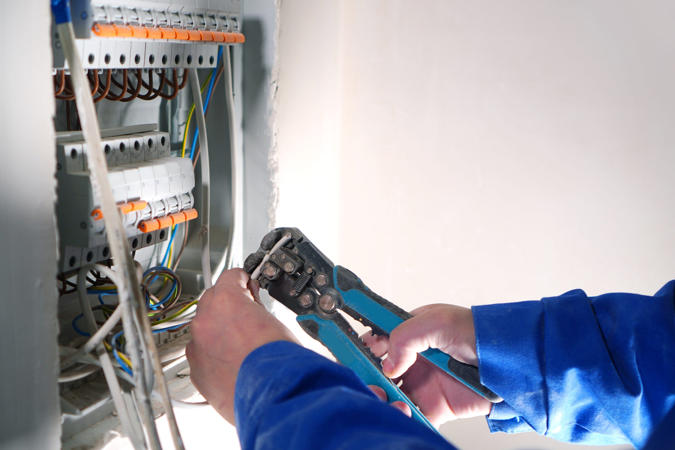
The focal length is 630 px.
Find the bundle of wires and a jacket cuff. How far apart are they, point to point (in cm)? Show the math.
Bundle of wires: pixel (194, 152), depth ≈ 73.3 cm
Jacket cuff: pixel (513, 364), depth ≈ 54.3 cm
Difference in the image plane ≈ 37.8 cm
Depth difference = 73.3 - 54.3 = 19.0 cm
Straight-line distance = √(difference in the image plane² + depth difference²) = √(37.8² + 19.0²) = 42.3 cm
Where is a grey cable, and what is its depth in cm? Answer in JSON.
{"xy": [234, 167], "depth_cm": 69.8}
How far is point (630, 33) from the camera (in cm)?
74.8
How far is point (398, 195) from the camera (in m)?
0.912
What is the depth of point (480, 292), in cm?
89.2
